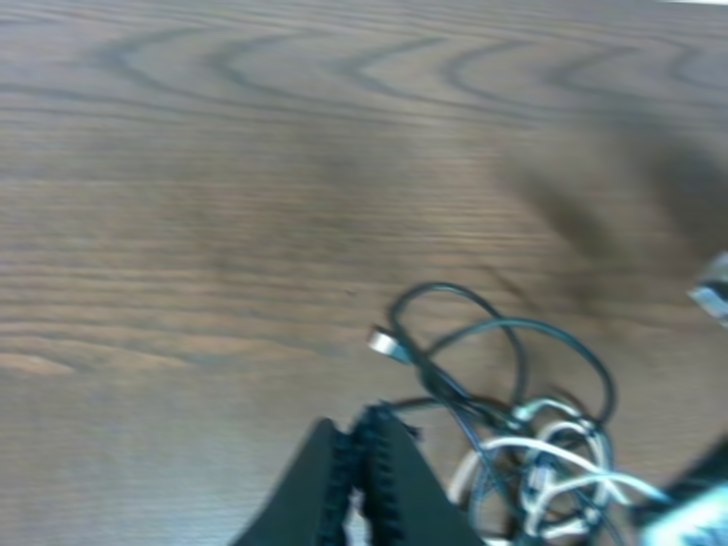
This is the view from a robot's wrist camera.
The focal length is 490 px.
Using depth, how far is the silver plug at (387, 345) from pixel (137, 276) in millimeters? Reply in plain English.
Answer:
~185 millimeters
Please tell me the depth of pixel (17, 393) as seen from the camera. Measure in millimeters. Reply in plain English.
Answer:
312 millimeters or so.
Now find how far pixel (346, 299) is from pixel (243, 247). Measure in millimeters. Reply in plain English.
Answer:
roughly 85 millimeters
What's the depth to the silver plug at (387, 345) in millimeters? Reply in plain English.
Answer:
Around 359 millimeters.
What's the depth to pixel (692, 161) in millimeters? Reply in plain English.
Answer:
459 millimeters or so.
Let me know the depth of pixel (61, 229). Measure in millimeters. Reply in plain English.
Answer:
Depth: 348 millimeters.
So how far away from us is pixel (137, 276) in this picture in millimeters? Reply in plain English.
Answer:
Maybe 347 millimeters.
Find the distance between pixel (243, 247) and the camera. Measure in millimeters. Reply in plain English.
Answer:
Estimated at 365 millimeters.
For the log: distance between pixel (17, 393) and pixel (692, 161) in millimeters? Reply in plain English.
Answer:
My estimate is 579 millimeters.
